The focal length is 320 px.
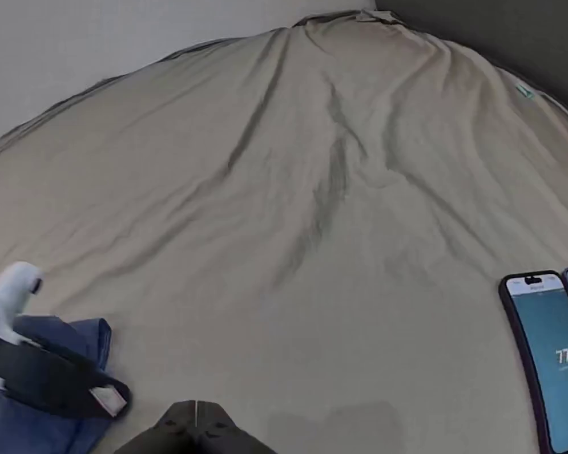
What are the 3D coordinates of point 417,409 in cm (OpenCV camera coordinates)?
(10.2, 12.2, 19.9)

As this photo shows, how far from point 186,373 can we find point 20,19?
62.78 inches

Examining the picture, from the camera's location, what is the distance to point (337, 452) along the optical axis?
0.605ft

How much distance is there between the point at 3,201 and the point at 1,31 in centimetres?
103.1

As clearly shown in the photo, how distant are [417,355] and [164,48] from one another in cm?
141.7

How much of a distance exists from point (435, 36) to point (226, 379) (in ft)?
3.564

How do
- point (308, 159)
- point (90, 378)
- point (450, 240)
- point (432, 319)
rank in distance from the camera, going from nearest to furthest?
point (90, 378) < point (432, 319) < point (450, 240) < point (308, 159)

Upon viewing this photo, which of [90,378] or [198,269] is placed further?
[198,269]

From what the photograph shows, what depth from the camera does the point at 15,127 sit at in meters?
1.213

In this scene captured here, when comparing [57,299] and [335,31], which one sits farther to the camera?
[335,31]

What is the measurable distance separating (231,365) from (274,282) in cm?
8.8

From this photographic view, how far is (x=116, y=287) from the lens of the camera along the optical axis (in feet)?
1.047

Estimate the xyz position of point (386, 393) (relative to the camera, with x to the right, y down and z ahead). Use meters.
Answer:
(0.081, 0.115, 0.211)

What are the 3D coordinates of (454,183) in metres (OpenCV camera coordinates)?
(0.204, -0.055, 0.360)

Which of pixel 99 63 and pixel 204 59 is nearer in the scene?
pixel 204 59

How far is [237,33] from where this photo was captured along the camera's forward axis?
4.012ft

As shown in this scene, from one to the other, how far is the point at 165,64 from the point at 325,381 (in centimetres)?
128.1

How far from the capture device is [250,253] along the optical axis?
327 millimetres

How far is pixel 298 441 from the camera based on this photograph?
0.193 metres

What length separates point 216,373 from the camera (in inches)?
9.34

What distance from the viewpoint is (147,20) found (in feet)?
3.613

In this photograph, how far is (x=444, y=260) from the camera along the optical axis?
0.943 ft

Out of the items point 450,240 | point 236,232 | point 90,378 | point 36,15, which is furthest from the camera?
point 36,15
